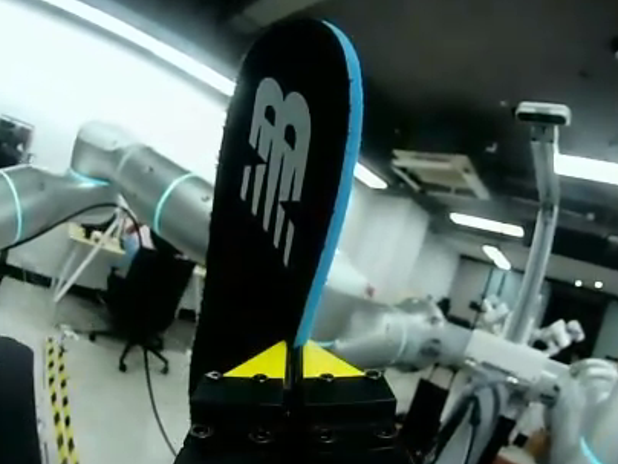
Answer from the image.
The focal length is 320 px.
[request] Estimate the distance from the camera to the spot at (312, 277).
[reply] 0.12 m from the camera.
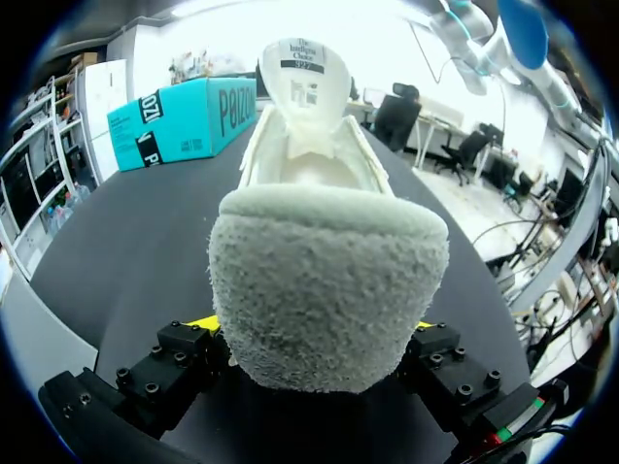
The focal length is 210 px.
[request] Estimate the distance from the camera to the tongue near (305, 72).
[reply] 0.11 m from the camera.
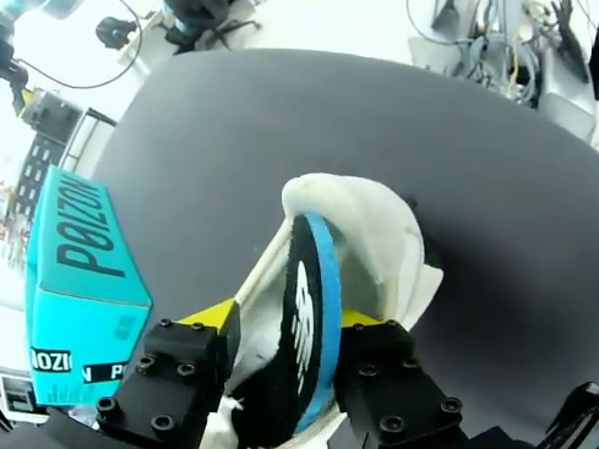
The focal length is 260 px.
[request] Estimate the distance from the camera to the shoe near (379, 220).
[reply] 0.11 m from the camera.
